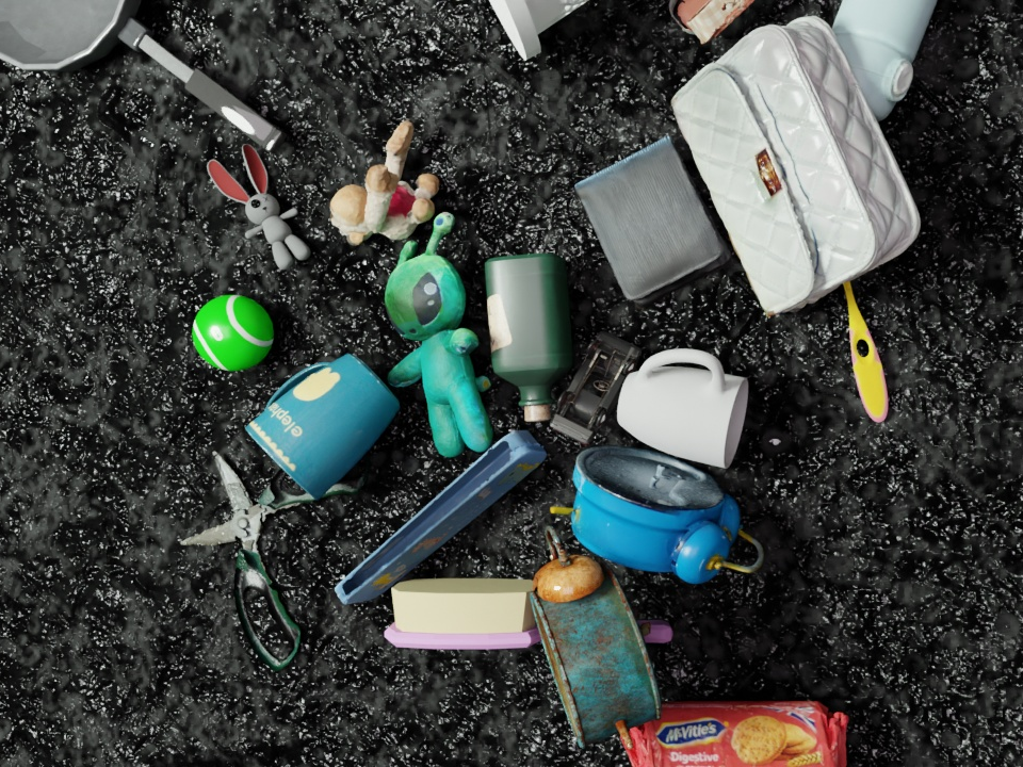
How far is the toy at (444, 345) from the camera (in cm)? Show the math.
Opposite edges: (407, 240), (455, 456)
Real span across the line of sight ~ 18.1 cm
Apparent span = sqrt((455 - 407)**2 + (456 - 240)**2) = 221 px
Focal length ~ 980 px
Depth = focal length * real span / apparent span = 980 * 18.1 / 221 = 80.3 cm
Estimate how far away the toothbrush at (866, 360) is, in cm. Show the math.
Opposite edges: (846, 281), (881, 422)
Real span across the line of sight ~ 11.2 cm
Apparent span = sqrt((881 - 846)**2 + (422 - 281)**2) = 145 px
Depth = focal length * real span / apparent span = 980 * 11.2 / 145 = 75.7 cm
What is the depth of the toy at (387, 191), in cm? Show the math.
Opposite edges: (413, 128), (330, 219)
Real span across the line of sight ~ 10.3 cm
Apparent span = sqrt((413 - 330)**2 + (219 - 128)**2) = 123 px
Depth = focal length * real span / apparent span = 980 * 10.3 / 123 = 82.1 cm
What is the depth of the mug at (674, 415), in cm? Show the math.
Opposite edges: (620, 387), (744, 420)
Real span across the line of sight ~ 9.8 cm
Apparent span = sqrt((744 - 620)**2 + (420 - 387)**2) = 128 px
Depth = focal length * real span / apparent span = 980 * 9.8 / 128 = 75.0 cm
